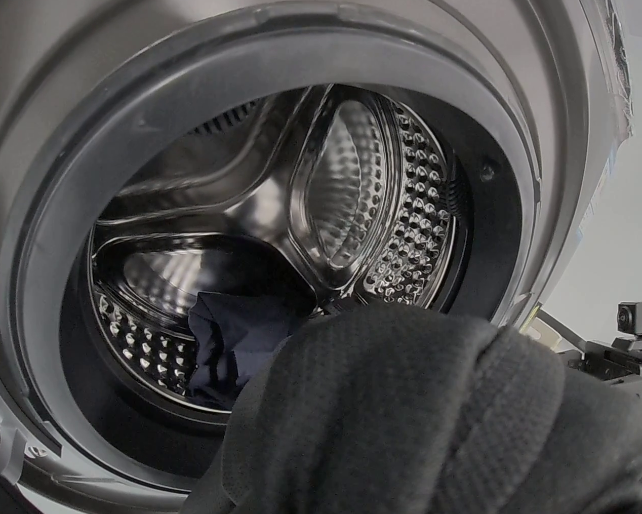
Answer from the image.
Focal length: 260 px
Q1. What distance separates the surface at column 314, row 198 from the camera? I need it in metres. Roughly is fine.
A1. Approx. 0.40 m

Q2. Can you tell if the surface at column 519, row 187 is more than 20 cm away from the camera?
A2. No

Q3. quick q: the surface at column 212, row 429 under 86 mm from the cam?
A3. No

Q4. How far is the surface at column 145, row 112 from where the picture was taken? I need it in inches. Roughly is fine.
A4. Approx. 2 in

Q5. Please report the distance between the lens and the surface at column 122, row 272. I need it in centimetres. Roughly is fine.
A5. Approx. 34 cm

